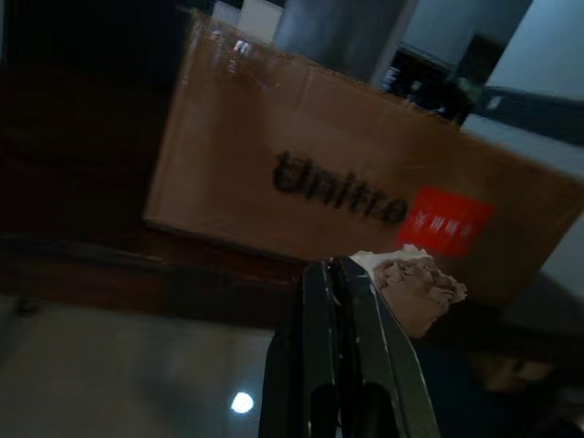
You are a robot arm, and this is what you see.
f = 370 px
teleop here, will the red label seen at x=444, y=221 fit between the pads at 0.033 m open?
no
